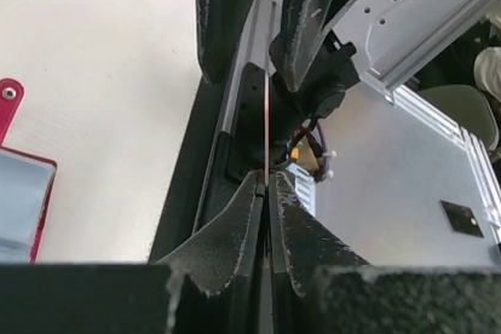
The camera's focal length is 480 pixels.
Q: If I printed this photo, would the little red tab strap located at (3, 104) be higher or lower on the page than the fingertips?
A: higher
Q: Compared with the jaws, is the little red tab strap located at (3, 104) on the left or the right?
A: left
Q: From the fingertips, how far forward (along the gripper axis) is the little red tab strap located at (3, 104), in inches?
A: about 6.2 in
